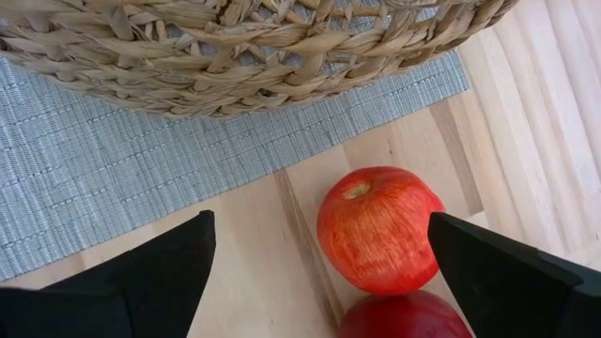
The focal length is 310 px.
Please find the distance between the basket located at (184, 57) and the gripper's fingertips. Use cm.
7.1 cm
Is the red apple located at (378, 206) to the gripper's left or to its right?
Right
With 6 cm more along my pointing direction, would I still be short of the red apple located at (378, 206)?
Nope
